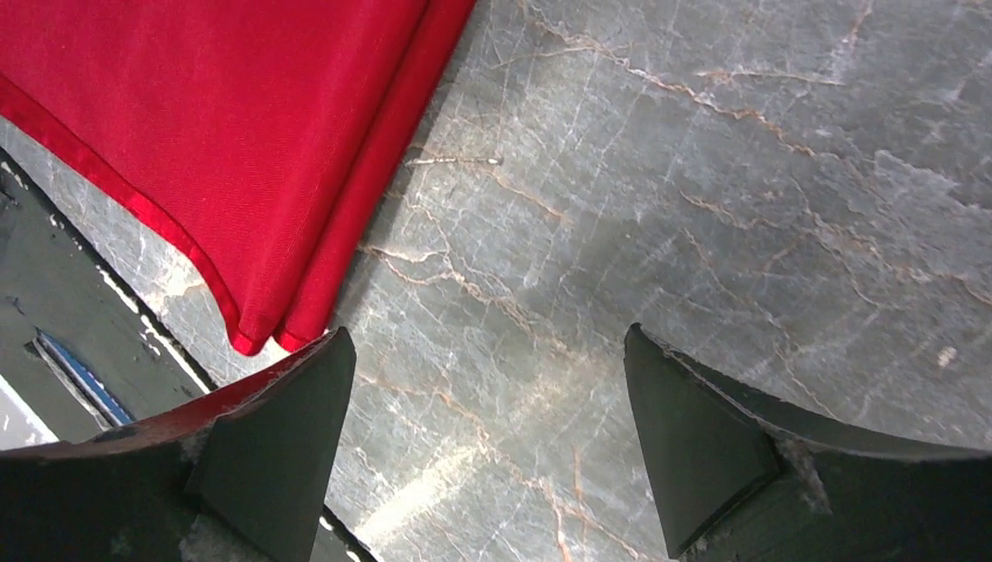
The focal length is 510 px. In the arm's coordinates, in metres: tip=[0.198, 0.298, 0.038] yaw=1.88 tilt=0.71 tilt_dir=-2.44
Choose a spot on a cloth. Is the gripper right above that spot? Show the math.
Cloth: pixel (232, 110)
Spot straight below the gripper: (516, 311)
Offset right in the image ~ -0.112 m
Offset up in the image ~ 0.070 m
Image right, in the arm's axes = (cos(yaw), sin(yaw)) = (cos(1.88), sin(1.88)) = (-0.304, 0.953)
Image up, in the arm's axes = (-sin(yaw), cos(yaw)) = (-0.953, -0.304)
Move = offset right * image right + offset up * image up = -0.112 * (-0.304, 0.953) + 0.070 * (-0.953, -0.304) = (-0.033, -0.128) m
Target = tip + move = (0.198, 0.298) + (-0.033, -0.128) = (0.165, 0.170) m
Distance to move = sqrt((-0.033)**2 + (-0.128)**2) = 0.132 m
Lined up (within 0.02 m)? 0.132 >= 0.02, so no
